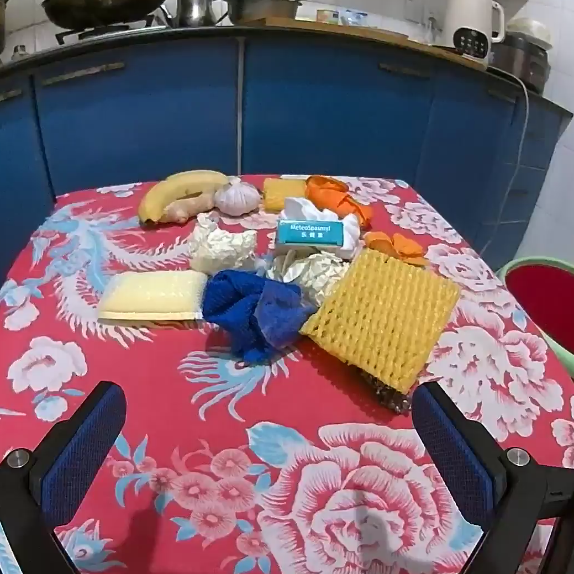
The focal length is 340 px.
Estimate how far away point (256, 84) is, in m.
0.556
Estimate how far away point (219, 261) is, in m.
0.280
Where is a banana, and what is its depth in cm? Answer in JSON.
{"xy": [191, 183], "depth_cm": 42.7}
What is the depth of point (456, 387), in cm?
22.4
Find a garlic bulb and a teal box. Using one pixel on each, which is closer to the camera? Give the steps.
Garlic bulb: pixel (238, 198), depth ≈ 38.8 cm
Teal box: pixel (290, 233), depth ≈ 24.9 cm
Depths: 24.9 < 38.8
Closer to the camera: teal box
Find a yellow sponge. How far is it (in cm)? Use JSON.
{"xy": [382, 320], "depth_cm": 20.3}
